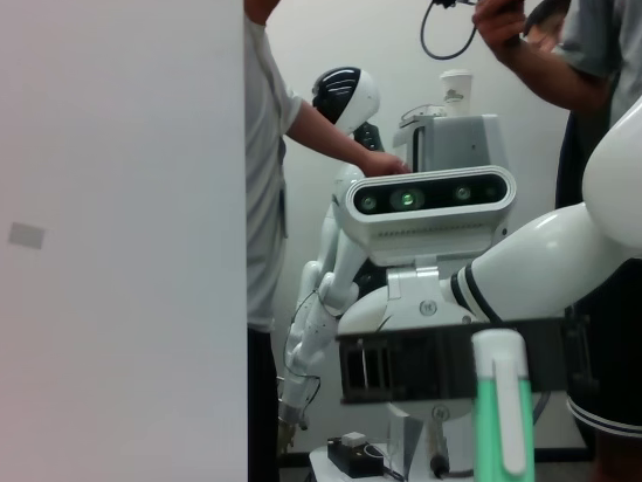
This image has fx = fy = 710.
pixel (627, 279) distance from lens (metres) = 1.151
pixel (12, 250) distance from lens (metres) = 0.669
pixel (225, 241) distance from lens (metres) = 0.695
pixel (636, 284) distance from lens (metres) = 1.143
pixel (111, 246) distance from lens (metres) = 0.680
pixel (395, 63) distance from lens (metres) = 2.565
pixel (49, 178) depth value (metres) = 0.669
